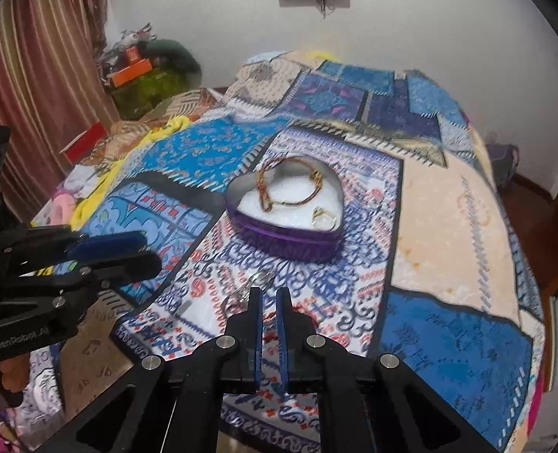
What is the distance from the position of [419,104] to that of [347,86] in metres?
0.21

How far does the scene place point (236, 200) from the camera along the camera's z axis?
19.5 centimetres

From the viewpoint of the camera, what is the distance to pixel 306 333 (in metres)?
0.09

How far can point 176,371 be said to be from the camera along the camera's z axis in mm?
63

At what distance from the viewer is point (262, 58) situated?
2.051ft

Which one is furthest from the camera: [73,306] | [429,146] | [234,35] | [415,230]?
[234,35]

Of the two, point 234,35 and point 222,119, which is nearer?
point 222,119

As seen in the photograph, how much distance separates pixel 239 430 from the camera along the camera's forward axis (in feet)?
0.28

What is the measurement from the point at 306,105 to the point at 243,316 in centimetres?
54.8

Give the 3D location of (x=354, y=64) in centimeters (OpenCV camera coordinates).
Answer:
(46.4, -97.2, 113.3)

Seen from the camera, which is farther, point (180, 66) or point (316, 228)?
point (180, 66)

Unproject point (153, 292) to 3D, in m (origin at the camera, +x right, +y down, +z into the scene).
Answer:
(-0.107, 0.056, 0.177)

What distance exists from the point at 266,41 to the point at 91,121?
138.9 cm

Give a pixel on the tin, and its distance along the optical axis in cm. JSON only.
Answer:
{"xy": [284, 233], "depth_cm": 16.4}

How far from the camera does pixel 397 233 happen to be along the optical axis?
199 millimetres

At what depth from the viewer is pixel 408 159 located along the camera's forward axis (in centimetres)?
27.8

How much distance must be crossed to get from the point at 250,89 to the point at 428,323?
625 millimetres

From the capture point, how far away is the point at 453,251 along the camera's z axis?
183 millimetres
